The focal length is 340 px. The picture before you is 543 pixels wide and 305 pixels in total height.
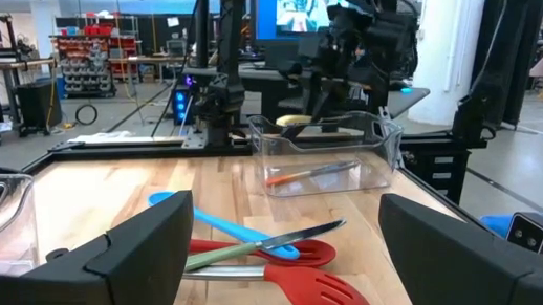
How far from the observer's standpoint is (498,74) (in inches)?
26.99

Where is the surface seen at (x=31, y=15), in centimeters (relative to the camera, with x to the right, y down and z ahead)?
(-306.3, -175.6, 413.6)

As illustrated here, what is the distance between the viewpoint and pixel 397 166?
660 mm

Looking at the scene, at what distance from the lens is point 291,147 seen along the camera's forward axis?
561 mm

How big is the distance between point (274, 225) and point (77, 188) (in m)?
0.363

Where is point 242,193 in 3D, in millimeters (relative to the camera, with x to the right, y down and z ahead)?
(-49, 68, 564)

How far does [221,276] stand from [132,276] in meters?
0.298

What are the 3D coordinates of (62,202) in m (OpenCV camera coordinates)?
(-0.336, 0.081, 0.528)

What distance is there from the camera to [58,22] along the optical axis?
14.014 feet

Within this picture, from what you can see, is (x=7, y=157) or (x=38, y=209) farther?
(x=7, y=157)

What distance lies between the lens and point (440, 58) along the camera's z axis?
3.534m

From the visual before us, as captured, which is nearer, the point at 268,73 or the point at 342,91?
the point at 342,91

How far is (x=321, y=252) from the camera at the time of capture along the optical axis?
396mm

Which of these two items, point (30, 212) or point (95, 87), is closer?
point (30, 212)

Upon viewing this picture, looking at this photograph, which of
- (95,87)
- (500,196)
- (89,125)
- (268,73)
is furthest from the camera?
(95,87)

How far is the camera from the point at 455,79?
3.531 metres

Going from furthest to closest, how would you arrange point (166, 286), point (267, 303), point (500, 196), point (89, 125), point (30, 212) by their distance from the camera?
point (89, 125) → point (500, 196) → point (30, 212) → point (267, 303) → point (166, 286)

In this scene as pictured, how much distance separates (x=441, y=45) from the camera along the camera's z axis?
137.96 inches

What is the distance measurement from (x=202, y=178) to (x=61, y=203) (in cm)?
23.2

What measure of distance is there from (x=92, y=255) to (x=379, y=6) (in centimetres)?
61.2

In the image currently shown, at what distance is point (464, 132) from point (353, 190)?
0.392 meters

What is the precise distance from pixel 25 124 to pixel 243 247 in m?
3.770

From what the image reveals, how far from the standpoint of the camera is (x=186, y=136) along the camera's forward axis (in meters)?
0.791
